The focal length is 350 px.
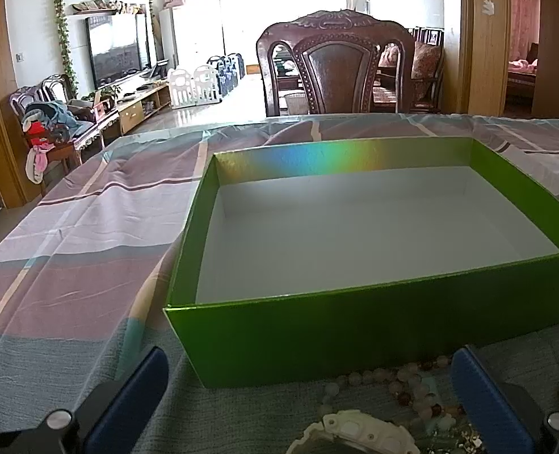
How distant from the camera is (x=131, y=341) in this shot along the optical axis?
22.0 cm

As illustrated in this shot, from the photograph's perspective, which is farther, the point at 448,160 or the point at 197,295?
the point at 448,160

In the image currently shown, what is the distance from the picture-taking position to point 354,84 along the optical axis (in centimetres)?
92.6

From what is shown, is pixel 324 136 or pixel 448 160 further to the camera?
pixel 324 136

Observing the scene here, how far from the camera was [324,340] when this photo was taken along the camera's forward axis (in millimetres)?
173

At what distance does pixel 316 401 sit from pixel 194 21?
593.9 cm

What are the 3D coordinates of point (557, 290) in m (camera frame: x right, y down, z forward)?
(0.179, 0.038, 0.171)

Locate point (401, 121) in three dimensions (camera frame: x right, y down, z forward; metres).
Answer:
(0.228, -0.205, 0.616)

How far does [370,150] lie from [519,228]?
0.537 ft

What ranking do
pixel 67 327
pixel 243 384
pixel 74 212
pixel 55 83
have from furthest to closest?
pixel 55 83
pixel 74 212
pixel 67 327
pixel 243 384

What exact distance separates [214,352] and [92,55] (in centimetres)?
437.1

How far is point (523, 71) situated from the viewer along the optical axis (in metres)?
3.423

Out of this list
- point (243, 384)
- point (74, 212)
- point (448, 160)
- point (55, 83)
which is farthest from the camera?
point (55, 83)

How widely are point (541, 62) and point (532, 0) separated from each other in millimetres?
2500

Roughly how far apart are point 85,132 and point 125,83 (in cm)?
153.4

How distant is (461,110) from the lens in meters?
1.999

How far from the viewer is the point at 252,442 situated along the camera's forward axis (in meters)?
0.163

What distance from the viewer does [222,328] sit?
16.4 centimetres

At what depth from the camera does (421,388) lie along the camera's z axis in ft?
0.583

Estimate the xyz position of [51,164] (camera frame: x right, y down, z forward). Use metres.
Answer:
(-2.045, -0.588, 2.615)

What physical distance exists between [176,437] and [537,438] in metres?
0.181

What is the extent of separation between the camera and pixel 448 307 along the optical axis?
167 mm

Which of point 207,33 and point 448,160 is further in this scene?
point 207,33
